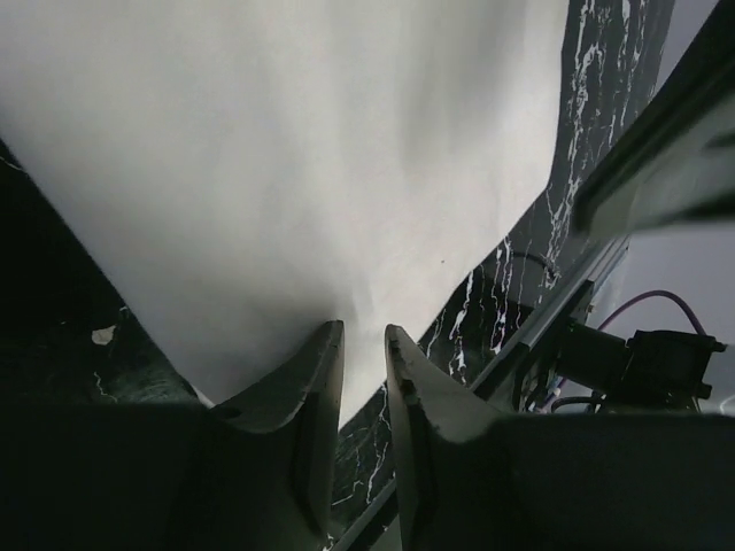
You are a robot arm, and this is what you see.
The white cloth at (x=287, y=150) lies at roughly 0.111 m from the camera.
The distance from the camera to the surface at (x=40, y=532) comes out to 0.029 m.
In this image, the depth of the surface at (x=394, y=38) is roughly 0.131 m.
Of the surface at (x=311, y=76) and the surface at (x=505, y=332), nearest the camera position is the surface at (x=311, y=76).
